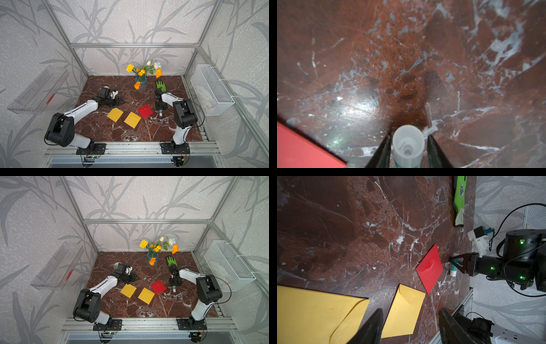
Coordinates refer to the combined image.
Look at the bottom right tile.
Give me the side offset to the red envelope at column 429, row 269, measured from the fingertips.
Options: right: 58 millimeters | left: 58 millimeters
right: 58 millimeters
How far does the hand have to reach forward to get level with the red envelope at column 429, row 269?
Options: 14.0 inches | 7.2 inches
7.2 inches
